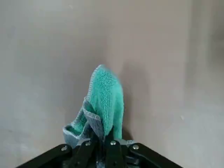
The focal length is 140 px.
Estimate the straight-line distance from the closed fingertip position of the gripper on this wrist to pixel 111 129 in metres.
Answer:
0.036

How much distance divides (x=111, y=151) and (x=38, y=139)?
0.156 metres

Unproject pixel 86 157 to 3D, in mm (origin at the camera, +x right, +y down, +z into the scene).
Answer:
(-17, 47, 87)

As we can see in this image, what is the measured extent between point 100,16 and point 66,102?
132 mm

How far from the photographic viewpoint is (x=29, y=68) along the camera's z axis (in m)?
0.207

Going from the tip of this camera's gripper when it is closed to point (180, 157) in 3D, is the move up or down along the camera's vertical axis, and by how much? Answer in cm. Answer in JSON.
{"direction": "down", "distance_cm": 3.5}

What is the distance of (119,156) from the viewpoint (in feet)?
0.281

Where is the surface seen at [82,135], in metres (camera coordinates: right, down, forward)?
(-0.028, 0.048, 0.127)

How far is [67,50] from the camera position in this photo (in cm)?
19.7

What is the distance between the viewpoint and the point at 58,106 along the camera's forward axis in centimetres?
19.6

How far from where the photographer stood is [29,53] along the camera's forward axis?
208 mm

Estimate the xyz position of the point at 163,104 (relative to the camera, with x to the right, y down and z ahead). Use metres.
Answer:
(0.063, 0.025, 0.170)

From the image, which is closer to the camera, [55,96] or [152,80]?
[152,80]

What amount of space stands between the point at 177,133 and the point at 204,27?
5.28 inches

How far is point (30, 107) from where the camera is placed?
20.4 cm

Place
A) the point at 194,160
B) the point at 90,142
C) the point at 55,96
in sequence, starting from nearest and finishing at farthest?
the point at 90,142 → the point at 194,160 → the point at 55,96

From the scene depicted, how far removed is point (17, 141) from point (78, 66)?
150 millimetres

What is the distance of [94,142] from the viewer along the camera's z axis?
0.375ft

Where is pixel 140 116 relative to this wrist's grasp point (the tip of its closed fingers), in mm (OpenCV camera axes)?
(45, -14, 19)

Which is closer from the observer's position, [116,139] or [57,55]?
[116,139]

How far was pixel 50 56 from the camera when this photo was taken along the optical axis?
20.1cm

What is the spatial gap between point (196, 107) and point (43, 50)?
0.741 feet

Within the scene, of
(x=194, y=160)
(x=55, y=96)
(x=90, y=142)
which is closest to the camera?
(x=90, y=142)

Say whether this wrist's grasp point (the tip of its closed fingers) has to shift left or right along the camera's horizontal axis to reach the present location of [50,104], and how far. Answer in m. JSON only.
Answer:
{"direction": "left", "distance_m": 0.082}

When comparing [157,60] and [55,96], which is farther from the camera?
[55,96]

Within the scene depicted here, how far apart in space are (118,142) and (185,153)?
107 millimetres

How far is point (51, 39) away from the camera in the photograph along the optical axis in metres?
0.202
